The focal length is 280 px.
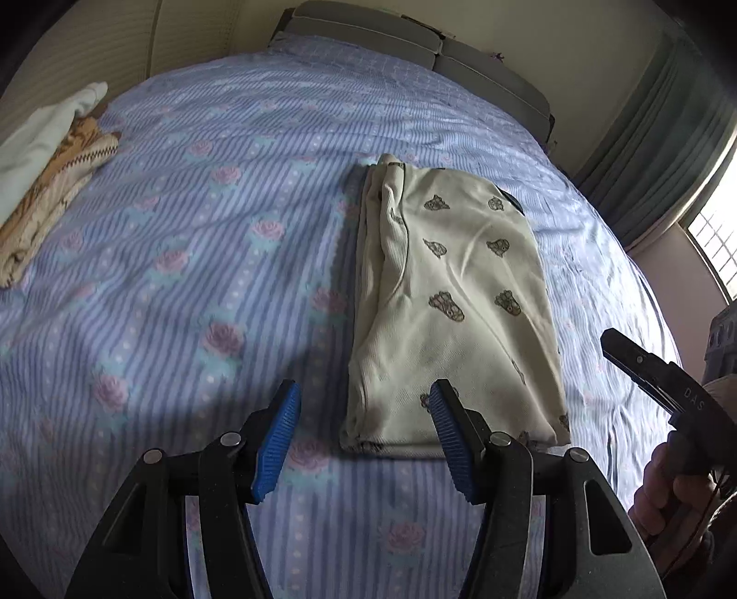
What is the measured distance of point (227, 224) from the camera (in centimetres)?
16.9

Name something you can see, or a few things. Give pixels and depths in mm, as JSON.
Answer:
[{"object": "garment", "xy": [454, 295], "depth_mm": 167}, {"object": "bed", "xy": [194, 258], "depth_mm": 148}]

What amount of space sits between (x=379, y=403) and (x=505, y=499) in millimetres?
81

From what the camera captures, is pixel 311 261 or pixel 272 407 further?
pixel 311 261

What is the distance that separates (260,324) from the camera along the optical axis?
0.469 feet

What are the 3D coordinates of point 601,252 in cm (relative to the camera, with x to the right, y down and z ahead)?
(52.7, -13.6, 45.4)

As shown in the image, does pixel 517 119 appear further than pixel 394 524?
Yes

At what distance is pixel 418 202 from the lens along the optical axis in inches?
8.65

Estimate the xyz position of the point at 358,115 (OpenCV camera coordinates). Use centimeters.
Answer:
(-1.0, -29.9, 35.3)

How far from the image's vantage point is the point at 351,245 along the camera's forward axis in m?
0.194

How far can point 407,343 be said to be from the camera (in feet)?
0.470

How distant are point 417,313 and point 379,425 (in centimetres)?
6.3

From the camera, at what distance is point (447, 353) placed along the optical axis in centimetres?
15.0

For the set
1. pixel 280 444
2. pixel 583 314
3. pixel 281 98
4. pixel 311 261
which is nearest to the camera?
pixel 280 444

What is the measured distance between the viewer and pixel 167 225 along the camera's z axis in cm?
15.2

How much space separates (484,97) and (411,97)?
1.069 m

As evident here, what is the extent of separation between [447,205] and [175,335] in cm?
22.2

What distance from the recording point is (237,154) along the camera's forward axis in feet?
0.683
